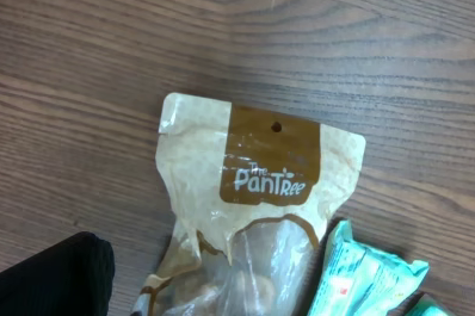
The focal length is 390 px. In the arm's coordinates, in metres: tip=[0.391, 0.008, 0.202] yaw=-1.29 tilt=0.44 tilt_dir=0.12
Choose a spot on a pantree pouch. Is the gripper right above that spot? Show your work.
Pantree pouch: at (259, 167)
Where the gripper would land: (271, 166)
Gap right in the image ~ -0.008 m
Gap up in the image ~ -0.001 m
Image right, in the arm's axes = (cos(yaw), sin(yaw)) = (cos(-1.29), sin(-1.29)) = (0.277, -0.961)
Image up, in the arm's axes = (-sin(yaw), cos(yaw)) = (0.961, 0.277)
Move = gap right * image right + gap up * image up = -0.008 * (0.277, -0.961) + (-0.001) * (0.961, 0.277) = (-0.003, 0.007) m
New position = tip + move = (0.391, 0.008) + (-0.003, 0.007) = (0.388, 0.015) m
Length of the move = sqrt((-0.003)**2 + 0.007**2) = 0.008 m
Lined up (within 0.02 m)? 0.008 < 0.02, so yes
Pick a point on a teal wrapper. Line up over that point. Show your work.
Teal wrapper: at (424, 315)
Where the gripper would land: (271, 166)
Gap right in the image ~ 0.118 m
Gap up in the image ~ -0.118 m
Image right, in the arm's axes = (cos(yaw), sin(yaw)) = (cos(-1.29), sin(-1.29)) = (0.277, -0.961)
Image up, in the arm's axes = (-sin(yaw), cos(yaw)) = (0.961, 0.277)
Move = gap right * image right + gap up * image up = 0.118 * (0.277, -0.961) + (-0.118) * (0.961, 0.277) = (-0.081, -0.146) m
New position = tip + move = (0.391, 0.008) + (-0.081, -0.146) = (0.310, -0.138) m
Length of the move = sqrt((-0.081)**2 + (-0.146)**2) = 0.167 m
Lined up before the move (within 0.02 m)? 0.167 >= 0.02, so no
